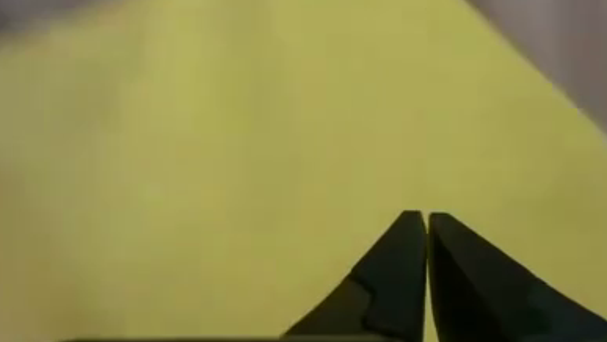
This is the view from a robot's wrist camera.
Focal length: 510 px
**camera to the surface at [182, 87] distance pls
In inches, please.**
7.1 inches

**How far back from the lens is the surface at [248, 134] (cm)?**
17.5 centimetres

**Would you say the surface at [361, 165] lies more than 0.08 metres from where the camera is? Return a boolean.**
true

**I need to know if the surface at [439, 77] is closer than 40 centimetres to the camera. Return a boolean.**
true

